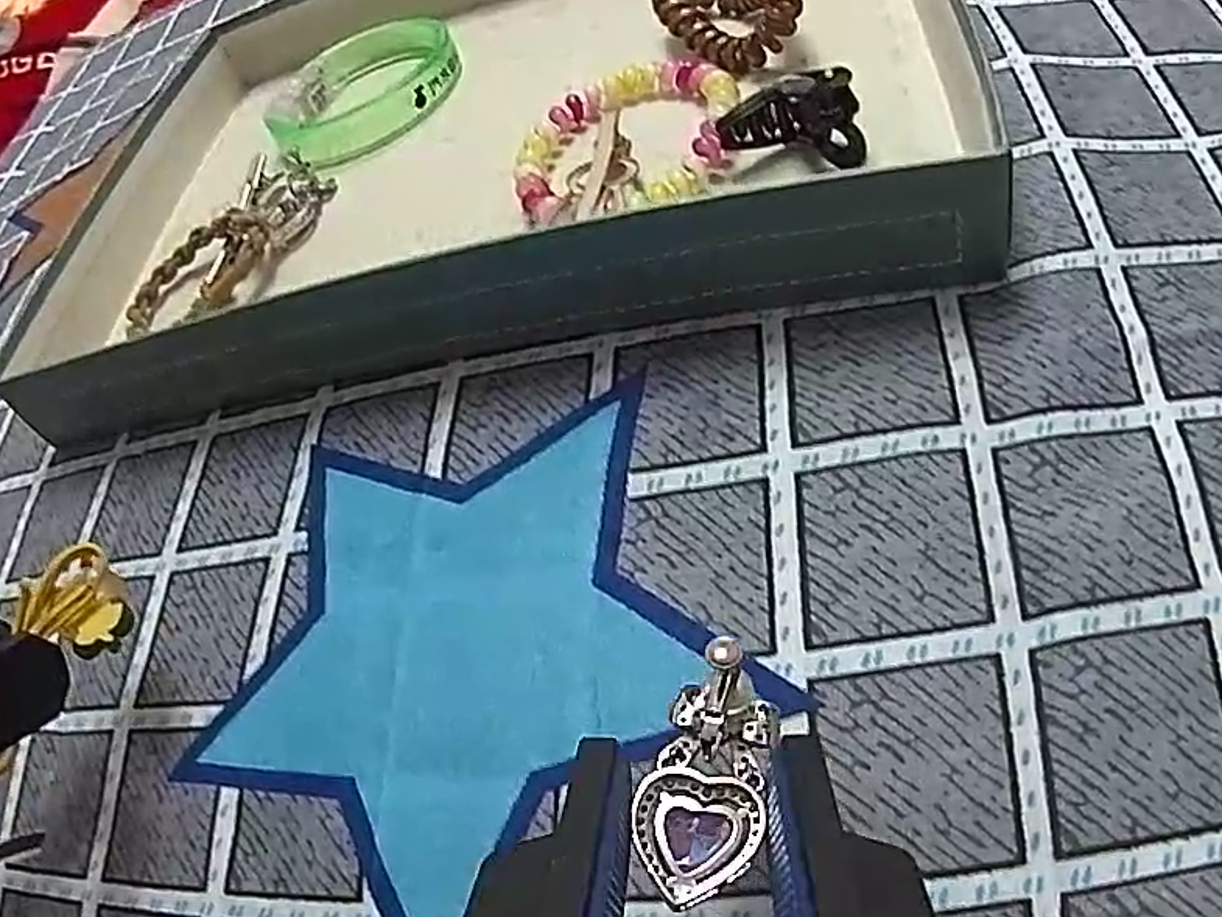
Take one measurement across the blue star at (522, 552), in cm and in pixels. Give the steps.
Actual size ≈ 10.6 cm
Edges: (338, 803), (639, 394)
Apparent size = √((639 - 338)² + (803 - 394)²) = 508 px
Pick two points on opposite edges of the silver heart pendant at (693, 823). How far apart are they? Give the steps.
Actual size ≈ 1.8 cm
Edges: (652, 875), (734, 775)
Apparent size = √((734 - 652)² + (875 - 775)²) = 129 px
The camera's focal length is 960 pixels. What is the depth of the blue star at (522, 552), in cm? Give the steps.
Distance = focal length × actual size / apparent size = 960 × 10.6 / 508 = 20.0 cm
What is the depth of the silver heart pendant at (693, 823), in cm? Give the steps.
Distance = focal length × actual size / apparent size = 960 × 1.8 / 129 = 13.4 cm
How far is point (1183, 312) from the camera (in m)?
0.184
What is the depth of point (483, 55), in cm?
30.7
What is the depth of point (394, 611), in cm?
19.3
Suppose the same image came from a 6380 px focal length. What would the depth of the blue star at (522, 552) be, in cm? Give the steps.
Distance = focal length × actual size / apparent size = 6380 × 10.6 / 508 = 133.1 cm
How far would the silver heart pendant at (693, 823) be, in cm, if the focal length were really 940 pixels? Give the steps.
Distance = focal length × actual size / apparent size = 940 × 1.8 / 129 = 13.1 cm
